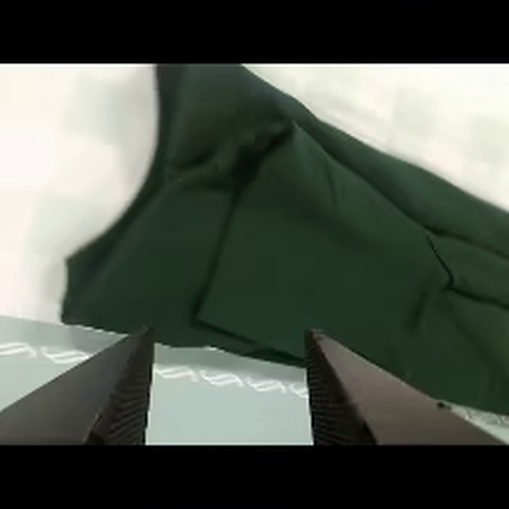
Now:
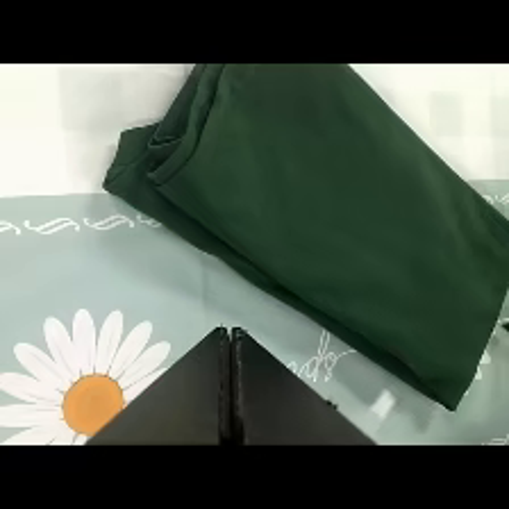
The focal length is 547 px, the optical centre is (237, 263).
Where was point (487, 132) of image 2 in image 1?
out of view
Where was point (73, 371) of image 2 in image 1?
out of view
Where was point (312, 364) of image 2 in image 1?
out of view
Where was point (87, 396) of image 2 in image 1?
out of view
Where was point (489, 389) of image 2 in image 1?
out of view
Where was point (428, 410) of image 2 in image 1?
out of view
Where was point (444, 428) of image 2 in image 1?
out of view
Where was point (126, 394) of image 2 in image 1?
out of view
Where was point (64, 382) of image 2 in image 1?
out of view
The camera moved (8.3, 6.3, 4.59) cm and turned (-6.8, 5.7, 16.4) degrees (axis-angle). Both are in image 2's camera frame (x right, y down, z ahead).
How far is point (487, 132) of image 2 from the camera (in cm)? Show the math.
Match in image 1: out of view, so can't triangulate
Depth ≈ 50.6 cm
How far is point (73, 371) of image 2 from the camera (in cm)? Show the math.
Match in image 1: out of view, so can't triangulate
Depth ≈ 33.6 cm
